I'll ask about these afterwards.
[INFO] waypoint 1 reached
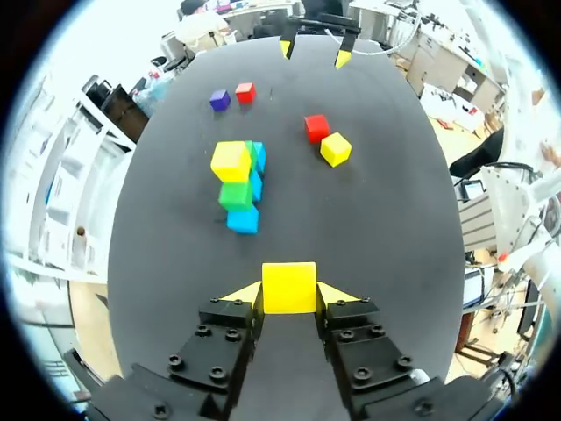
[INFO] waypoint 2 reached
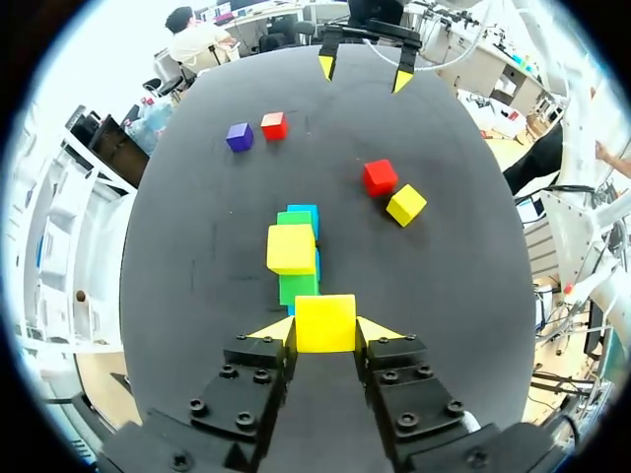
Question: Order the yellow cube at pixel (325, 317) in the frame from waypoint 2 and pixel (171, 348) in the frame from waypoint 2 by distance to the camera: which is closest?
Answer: yellow cube at pixel (325, 317) in the frame from waypoint 2

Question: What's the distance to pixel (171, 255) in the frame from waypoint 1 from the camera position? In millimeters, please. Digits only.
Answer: 241

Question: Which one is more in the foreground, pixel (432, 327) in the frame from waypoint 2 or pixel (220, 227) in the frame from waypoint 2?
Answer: pixel (432, 327) in the frame from waypoint 2

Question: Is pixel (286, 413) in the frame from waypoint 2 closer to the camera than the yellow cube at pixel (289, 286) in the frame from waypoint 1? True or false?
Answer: false

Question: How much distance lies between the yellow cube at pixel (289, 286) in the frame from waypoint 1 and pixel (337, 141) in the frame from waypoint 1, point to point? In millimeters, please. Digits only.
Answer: 207

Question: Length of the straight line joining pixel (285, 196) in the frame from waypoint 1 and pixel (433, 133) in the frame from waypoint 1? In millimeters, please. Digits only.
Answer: 332

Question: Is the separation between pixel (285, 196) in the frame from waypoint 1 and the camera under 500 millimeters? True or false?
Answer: true

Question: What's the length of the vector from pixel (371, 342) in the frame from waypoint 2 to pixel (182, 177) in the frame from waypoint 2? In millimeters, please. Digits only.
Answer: 355

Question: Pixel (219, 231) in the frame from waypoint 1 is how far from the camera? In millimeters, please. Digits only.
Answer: 245

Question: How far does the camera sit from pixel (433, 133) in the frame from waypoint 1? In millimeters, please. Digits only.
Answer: 263

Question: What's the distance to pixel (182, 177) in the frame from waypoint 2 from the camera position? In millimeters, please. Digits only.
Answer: 275

